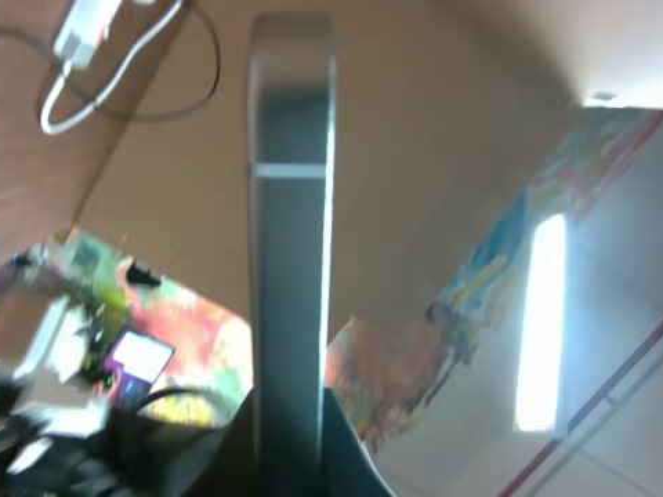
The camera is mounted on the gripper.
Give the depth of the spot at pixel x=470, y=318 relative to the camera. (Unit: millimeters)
2971 mm

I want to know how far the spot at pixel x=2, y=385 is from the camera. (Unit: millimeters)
168 mm

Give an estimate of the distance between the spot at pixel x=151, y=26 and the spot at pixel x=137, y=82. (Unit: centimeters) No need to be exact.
12 cm

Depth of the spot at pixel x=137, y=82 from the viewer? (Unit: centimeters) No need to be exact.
78 cm

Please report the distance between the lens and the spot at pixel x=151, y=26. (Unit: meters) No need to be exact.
0.69 m

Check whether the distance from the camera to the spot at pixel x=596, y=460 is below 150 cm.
no

